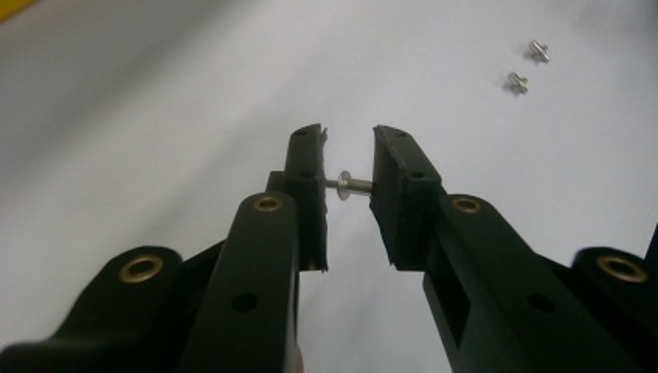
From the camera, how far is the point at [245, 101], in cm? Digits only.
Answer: 17.8
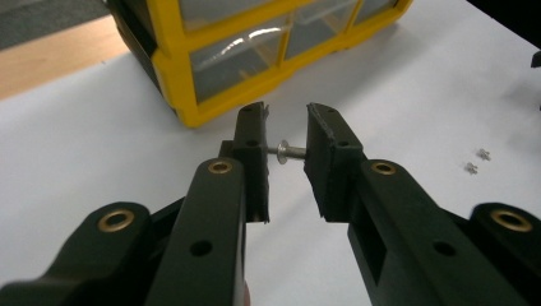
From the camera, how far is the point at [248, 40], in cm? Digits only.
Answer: 26.0
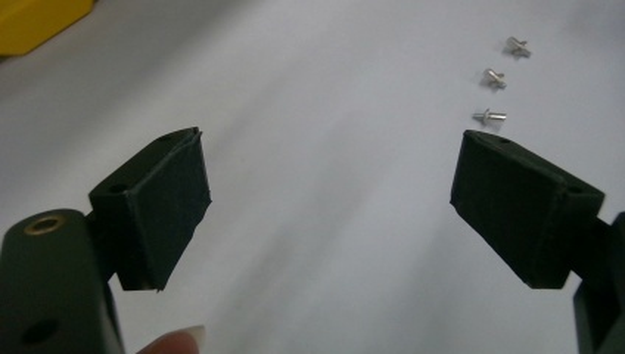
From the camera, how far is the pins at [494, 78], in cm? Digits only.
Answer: 19.5
